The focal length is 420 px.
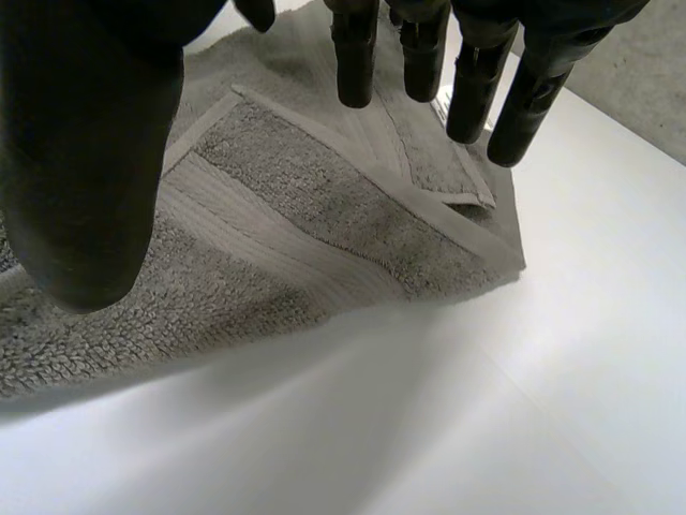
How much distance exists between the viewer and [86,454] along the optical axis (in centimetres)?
13.0

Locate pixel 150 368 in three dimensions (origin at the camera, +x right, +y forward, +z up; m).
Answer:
(-0.067, 0.150, -0.041)

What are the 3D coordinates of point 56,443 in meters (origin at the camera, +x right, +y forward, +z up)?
(-0.088, 0.130, -0.059)

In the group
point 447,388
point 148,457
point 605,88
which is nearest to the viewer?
point 148,457

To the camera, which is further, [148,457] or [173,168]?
[173,168]

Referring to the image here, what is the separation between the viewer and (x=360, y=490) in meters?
0.150

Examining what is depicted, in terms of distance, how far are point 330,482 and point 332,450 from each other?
0.036 feet

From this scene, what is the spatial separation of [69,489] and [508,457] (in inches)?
6.37

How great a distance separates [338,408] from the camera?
0.547 ft

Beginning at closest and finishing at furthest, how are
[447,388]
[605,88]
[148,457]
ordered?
[148,457] → [447,388] → [605,88]

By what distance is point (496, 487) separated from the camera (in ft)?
0.550

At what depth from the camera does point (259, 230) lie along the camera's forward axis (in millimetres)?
195

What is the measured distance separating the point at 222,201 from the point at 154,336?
0.237ft

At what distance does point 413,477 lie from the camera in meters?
0.159

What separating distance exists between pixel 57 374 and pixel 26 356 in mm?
11

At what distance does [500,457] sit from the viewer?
17.6 centimetres

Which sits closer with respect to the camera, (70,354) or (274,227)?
(70,354)

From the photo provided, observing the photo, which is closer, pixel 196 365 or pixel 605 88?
pixel 196 365

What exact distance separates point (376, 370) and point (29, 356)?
4.96 inches

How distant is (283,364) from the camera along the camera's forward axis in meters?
0.170

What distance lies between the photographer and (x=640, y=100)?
1.909 feet

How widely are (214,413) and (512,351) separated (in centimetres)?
14.8

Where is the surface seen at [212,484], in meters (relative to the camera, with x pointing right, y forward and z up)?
(-0.041, 0.136, -0.075)
